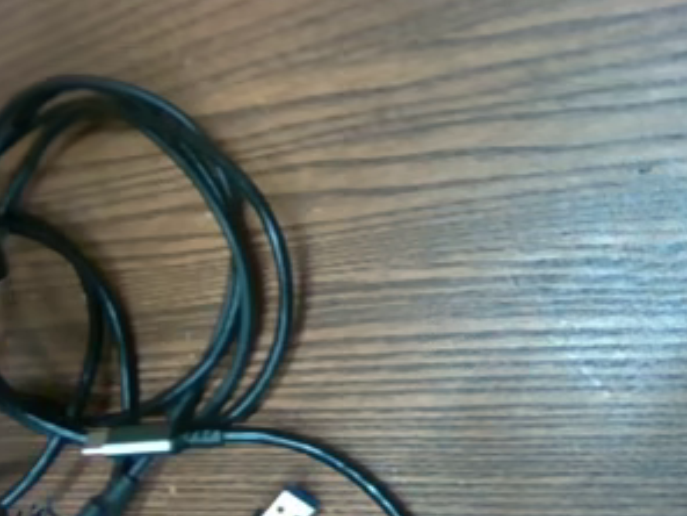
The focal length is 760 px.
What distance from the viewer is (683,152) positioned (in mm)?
196

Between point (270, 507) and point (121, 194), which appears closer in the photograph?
point (270, 507)

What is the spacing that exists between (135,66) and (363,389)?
0.15m

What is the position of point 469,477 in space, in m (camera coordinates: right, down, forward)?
(0.037, 0.063, 0.211)

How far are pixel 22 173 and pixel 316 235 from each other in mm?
126

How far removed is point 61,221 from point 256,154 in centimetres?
8.5

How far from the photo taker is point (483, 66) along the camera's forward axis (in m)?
0.22

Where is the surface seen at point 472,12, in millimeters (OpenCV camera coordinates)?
(40, -74, 228)

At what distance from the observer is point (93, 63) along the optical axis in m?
0.29

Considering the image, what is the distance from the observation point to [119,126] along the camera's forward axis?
0.929 ft

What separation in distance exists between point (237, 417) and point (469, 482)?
78 millimetres

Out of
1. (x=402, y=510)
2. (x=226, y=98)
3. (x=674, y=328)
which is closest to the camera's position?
(x=674, y=328)

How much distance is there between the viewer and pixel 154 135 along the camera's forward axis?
269 millimetres

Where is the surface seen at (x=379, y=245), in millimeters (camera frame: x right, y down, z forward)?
(12, -4, 232)

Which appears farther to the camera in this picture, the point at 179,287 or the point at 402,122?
the point at 179,287

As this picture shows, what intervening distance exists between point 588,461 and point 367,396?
6.7 centimetres

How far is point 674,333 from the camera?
19.2cm

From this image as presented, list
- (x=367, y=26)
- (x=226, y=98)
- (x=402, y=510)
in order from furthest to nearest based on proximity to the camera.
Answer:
(x=226, y=98) > (x=367, y=26) > (x=402, y=510)

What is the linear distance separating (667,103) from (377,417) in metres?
0.12

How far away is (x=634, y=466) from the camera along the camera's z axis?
192 millimetres

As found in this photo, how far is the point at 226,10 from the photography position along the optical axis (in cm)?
26.8

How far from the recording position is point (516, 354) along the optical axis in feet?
0.69
